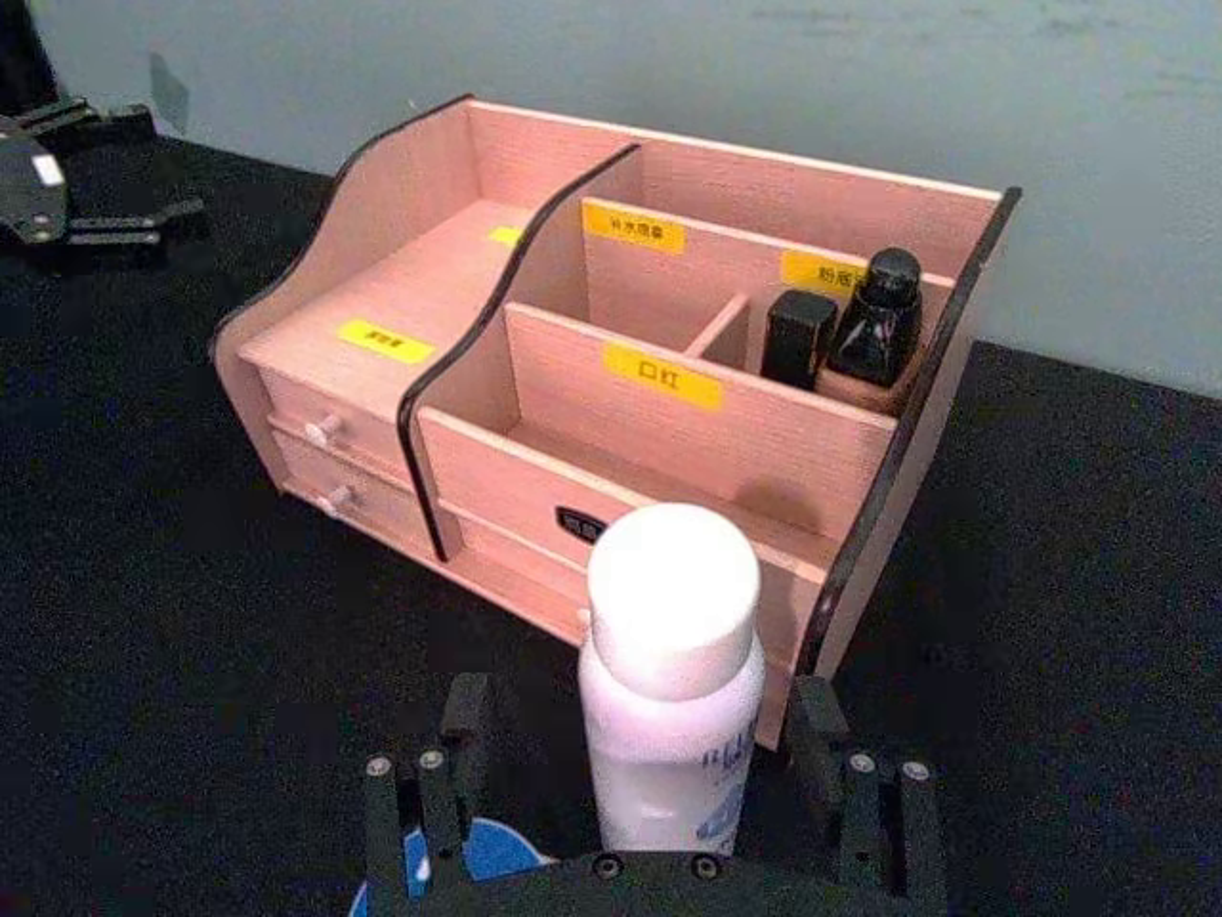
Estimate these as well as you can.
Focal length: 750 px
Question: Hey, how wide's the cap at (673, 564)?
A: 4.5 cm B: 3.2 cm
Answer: B: 3.2 cm

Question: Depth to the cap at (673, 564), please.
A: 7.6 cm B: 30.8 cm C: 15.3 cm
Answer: C: 15.3 cm

